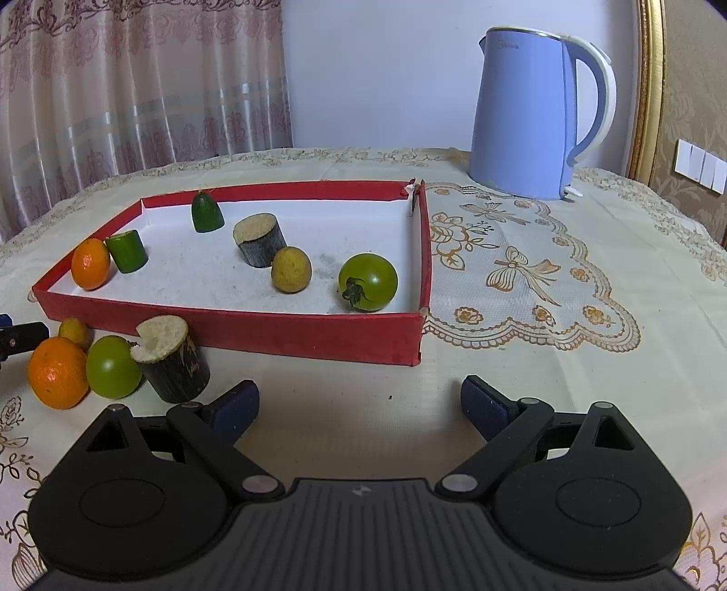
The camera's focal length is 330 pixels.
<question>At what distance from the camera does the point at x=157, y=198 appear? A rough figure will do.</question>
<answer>Estimated at 32 cm.</answer>
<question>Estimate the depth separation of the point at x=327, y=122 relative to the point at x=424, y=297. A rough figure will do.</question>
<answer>My estimate is 98 cm.</answer>
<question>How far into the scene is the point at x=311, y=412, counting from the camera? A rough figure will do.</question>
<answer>Roughly 15 cm.</answer>
